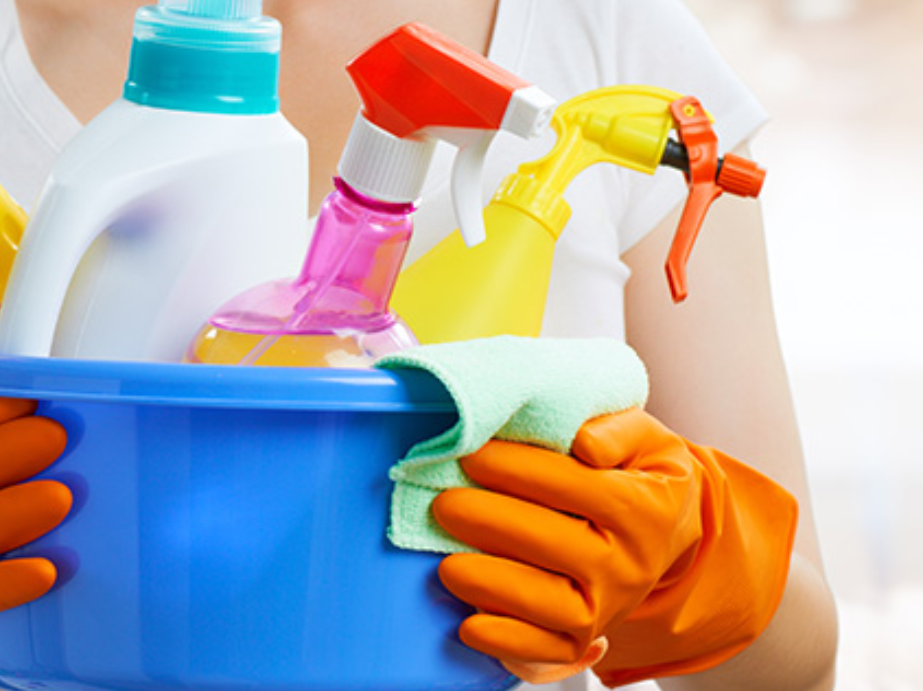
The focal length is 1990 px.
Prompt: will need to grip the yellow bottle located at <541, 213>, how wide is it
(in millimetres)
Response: My estimate is 84 millimetres.

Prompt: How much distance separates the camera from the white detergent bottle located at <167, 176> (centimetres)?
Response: The camera is 75.4 centimetres from the white detergent bottle located at <167, 176>.

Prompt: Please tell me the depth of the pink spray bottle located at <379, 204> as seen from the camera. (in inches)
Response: Approximately 30.7 inches.

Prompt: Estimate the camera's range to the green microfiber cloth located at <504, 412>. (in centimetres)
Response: Roughly 70.0 centimetres.

